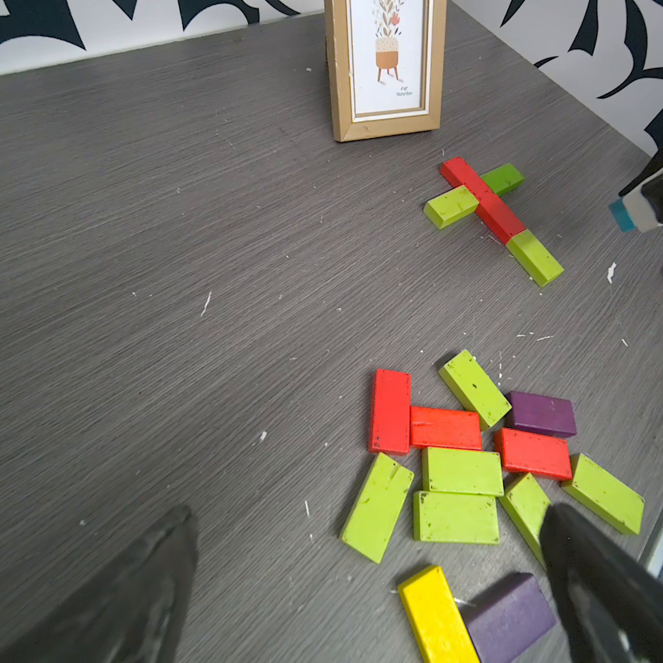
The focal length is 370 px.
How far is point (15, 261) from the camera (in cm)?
29.7
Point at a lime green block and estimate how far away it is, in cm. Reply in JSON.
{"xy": [603, 493], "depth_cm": 29.1}
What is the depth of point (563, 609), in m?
0.09
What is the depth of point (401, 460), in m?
0.28
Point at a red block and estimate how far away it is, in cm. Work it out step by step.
Position in the image: (532, 452)
Endpoints: (495, 447), (570, 460)
Span in the image = sqrt((570 - 495)^2 + (460 - 447)^2) = 76 px
Physical span ≈ 6.3 cm
Distance from the camera = focal length * physical span / span in the image = 370 * 6.3 / 76 = 30.7 cm
